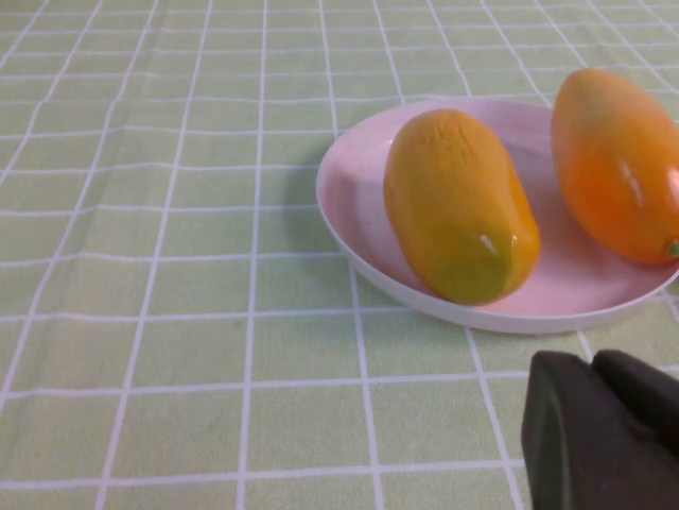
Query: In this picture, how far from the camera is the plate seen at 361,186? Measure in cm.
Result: The camera is 35.1 centimeters from the plate seen at 361,186.
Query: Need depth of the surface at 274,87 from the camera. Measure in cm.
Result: Looks like 43.6 centimeters.
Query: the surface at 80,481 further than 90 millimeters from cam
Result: yep
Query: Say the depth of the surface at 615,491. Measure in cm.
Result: Roughly 6.8 centimeters from the viewpoint.
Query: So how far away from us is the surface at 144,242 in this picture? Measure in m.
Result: 0.319 meters or so.
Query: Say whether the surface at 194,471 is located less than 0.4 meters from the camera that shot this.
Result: yep
